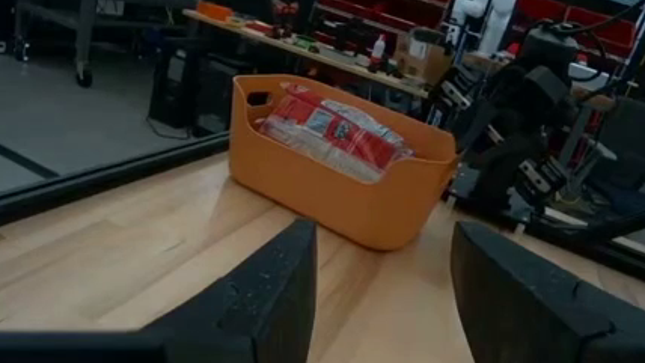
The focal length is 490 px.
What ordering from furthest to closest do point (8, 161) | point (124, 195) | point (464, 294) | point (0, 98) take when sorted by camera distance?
point (0, 98) → point (8, 161) → point (124, 195) → point (464, 294)

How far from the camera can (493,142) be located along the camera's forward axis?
0.569 meters

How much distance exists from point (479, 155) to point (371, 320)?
0.223 m

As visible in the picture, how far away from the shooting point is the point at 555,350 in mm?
65

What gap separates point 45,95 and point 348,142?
129.60 inches

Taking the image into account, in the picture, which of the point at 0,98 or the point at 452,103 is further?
the point at 0,98

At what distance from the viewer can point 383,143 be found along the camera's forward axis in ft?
1.799

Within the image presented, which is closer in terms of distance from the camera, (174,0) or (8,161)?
(8,161)

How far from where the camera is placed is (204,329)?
6.2cm

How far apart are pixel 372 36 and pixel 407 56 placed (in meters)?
0.417

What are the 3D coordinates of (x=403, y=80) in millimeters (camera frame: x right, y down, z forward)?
(520, -650, 3092)

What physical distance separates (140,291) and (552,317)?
0.364 meters

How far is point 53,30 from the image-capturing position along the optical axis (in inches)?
156.64

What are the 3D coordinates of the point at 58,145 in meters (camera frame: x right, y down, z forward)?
(-1.411, -0.196, 2.659)

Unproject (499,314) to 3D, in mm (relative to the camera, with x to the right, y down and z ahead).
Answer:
(30, 22, 81)

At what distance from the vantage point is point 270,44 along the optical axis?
3201 millimetres

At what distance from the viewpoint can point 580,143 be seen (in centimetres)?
340.1

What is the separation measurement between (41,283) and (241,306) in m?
0.353

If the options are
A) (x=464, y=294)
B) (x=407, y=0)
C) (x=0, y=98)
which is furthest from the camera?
(x=407, y=0)

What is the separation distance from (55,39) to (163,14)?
0.881 metres

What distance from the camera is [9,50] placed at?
378.3 centimetres

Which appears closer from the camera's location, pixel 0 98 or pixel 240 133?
pixel 240 133

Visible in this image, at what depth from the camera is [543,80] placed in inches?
20.65
